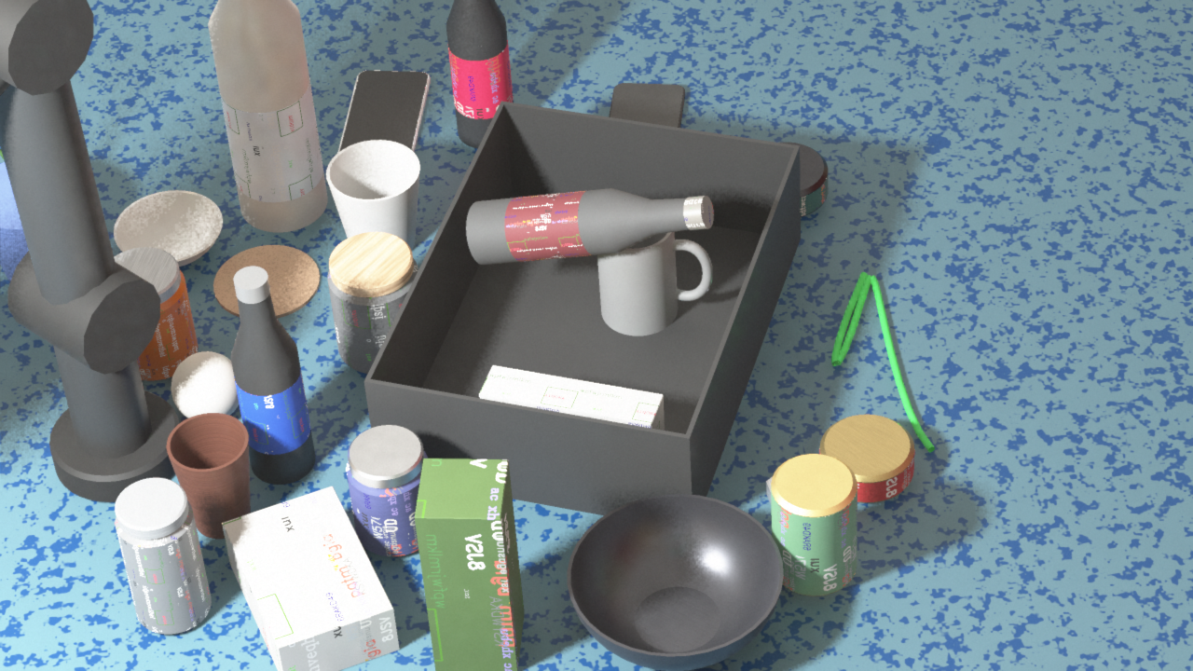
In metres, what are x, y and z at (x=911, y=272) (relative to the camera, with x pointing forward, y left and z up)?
(2.983, -0.304, 0.061)

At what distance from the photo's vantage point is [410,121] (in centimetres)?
317.4

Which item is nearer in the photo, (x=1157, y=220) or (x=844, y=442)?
(x=844, y=442)

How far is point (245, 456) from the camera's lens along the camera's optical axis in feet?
8.939

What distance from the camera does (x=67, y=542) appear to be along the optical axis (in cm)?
278.5

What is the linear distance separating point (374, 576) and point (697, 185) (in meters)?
0.576

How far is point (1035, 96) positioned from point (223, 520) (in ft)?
3.196

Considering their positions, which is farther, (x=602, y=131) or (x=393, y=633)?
(x=602, y=131)

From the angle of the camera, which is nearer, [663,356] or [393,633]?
[393,633]

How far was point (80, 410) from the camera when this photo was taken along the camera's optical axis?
277.3cm

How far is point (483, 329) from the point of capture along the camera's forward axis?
2953 mm

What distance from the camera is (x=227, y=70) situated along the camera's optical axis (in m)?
2.941

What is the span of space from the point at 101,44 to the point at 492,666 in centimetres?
99.6

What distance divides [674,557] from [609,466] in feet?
0.325

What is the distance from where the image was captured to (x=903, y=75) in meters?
3.198

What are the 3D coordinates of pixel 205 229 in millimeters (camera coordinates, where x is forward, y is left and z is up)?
(3069, 389, 105)

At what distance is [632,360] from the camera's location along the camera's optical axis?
9.554 feet
